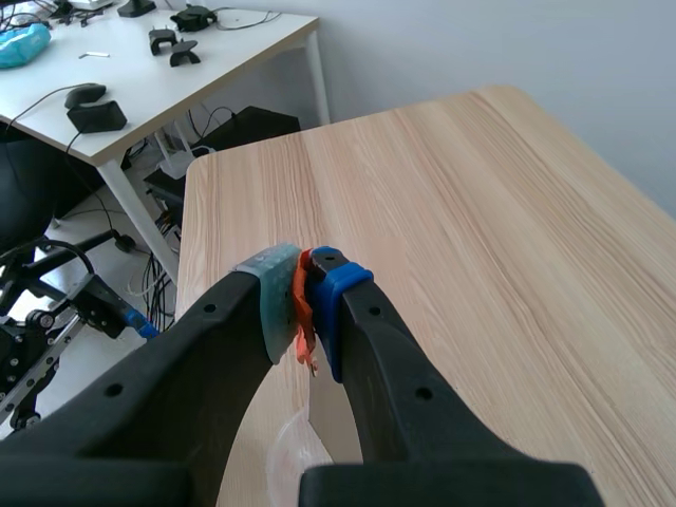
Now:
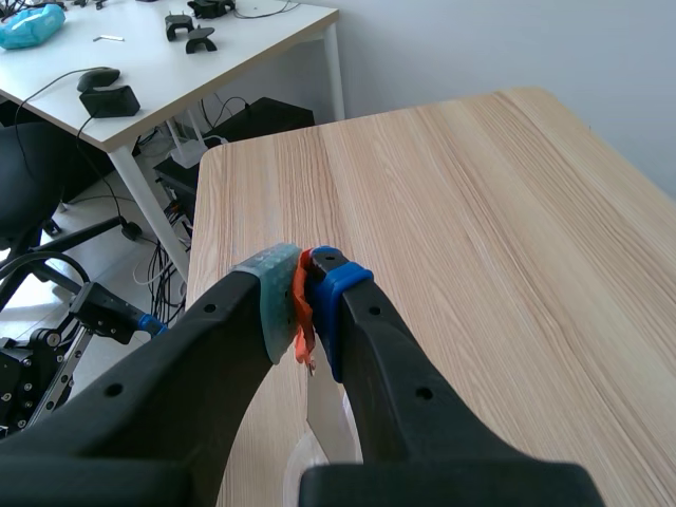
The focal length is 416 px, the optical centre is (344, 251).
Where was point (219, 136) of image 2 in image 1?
[207, 146]
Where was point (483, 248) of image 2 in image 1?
[458, 241]
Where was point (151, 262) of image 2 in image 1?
[145, 273]
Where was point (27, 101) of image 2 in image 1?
[16, 120]
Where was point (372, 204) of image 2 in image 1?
[352, 204]
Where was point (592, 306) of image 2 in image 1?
[561, 291]
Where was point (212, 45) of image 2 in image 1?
[196, 58]
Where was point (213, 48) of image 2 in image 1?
[197, 60]
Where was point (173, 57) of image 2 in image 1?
[158, 71]
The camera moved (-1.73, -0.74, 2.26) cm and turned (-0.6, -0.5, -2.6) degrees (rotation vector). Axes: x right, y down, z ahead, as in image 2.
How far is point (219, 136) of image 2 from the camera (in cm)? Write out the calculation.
Match in image 1: (207, 146)
Lens distortion: small
With the camera's turn undone = (207, 146) rotated by (0.6, 0.5, 2.6) degrees = (216, 136)
Shift in x = 216 - 219 = -3 px, too small to triangulate
Estimated depth ~ 123.0 cm
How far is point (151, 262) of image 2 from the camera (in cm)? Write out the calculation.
Match in image 1: (145, 273)
Lens distortion: small
With the camera's turn undone = (145, 273) rotated by (0.6, 0.5, 2.6) degrees = (149, 260)
Shift in x = 149 - 151 = -2 px, too small to triangulate
Estimated depth ~ 156.0 cm
